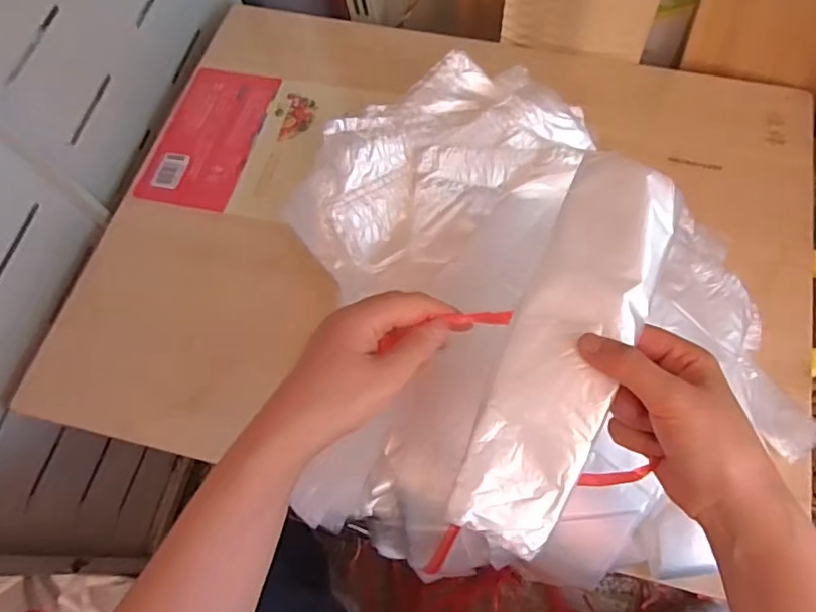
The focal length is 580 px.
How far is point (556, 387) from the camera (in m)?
0.342
